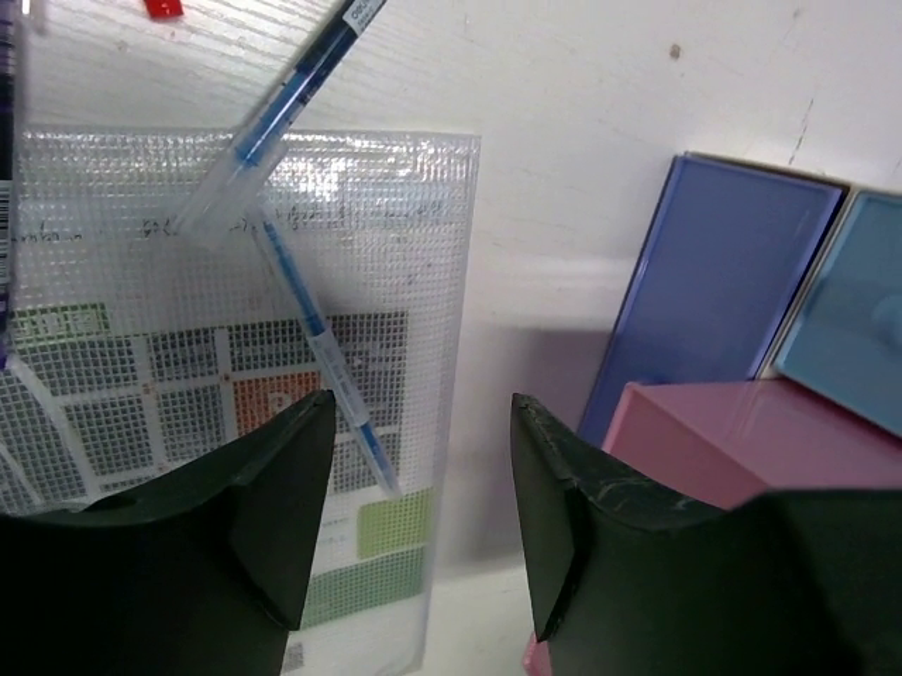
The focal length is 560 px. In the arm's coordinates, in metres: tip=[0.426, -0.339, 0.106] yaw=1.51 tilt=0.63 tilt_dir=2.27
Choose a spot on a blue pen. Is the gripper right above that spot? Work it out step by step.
Blue pen: at (320, 338)
Where the gripper would land: (328, 300)
Gap right in the image ~ -0.005 m
Gap up in the image ~ -0.013 m
Image right, in the arm's axes = (cos(yaw), sin(yaw)) = (cos(1.51), sin(1.51)) = (0.061, 0.998)
Image up, in the arm's axes = (-sin(yaw), cos(yaw)) = (-0.998, 0.061)
Move = gap right * image right + gap up * image up = -0.005 * (0.061, 0.998) + (-0.013) * (-0.998, 0.061) = (0.013, -0.006) m
New position = tip + move = (0.426, -0.339) + (0.013, -0.006) = (0.439, -0.345) m
Distance to move = sqrt(0.013**2 + (-0.006)**2) = 0.014 m
Lined up (within 0.02 m)? 0.014 < 0.02, so yes
